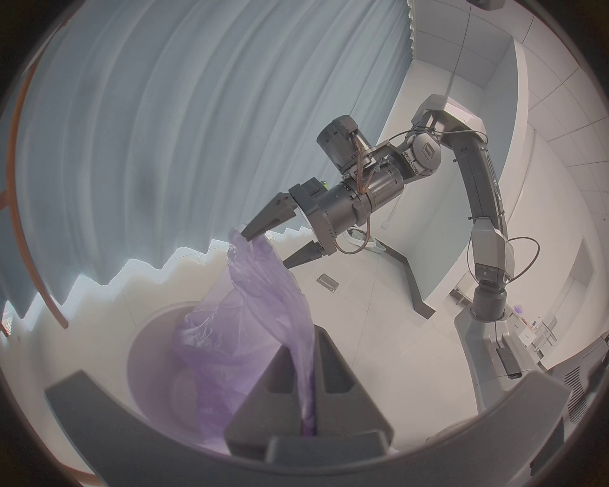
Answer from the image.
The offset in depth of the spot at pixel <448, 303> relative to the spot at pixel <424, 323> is 481 millimeters.
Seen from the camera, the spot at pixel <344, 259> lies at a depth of 1231 millimeters.
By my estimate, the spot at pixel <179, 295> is 453 millimeters from the camera.
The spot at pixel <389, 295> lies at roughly 1029 millimeters from the camera.
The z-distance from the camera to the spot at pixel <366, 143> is 174 millimeters.
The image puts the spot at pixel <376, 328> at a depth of 706 millimeters.
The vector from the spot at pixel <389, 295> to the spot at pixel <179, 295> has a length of 1178 millimeters.
